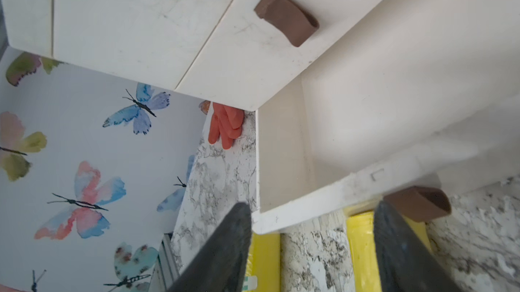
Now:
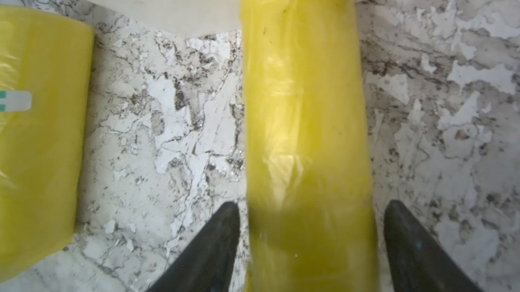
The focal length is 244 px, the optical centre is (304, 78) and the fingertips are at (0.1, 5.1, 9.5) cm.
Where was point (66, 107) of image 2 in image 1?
[270, 283]
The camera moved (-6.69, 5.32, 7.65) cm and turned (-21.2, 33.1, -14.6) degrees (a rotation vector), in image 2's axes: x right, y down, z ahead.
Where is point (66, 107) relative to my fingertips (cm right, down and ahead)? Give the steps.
Same point in image 1: (270, 283)
Lens distortion: small, but non-square pixels can throw off triangulation
Depth by eye ≈ 14.5 cm
Right of the camera = (x − centre x) × depth / focal length = (66 − 304) × 14.5 / 244 = -14.1 cm
Down from the camera = (y − centre y) × depth / focal length = (107 − 78) × 14.5 / 244 = 1.7 cm
Offset = (right, down, depth) − fingertips = (-14.1, 1.7, 14.5) − (0.1, 5.1, 9.5) = (-14.2, -3.4, 5.0) cm
Between the fingers? no
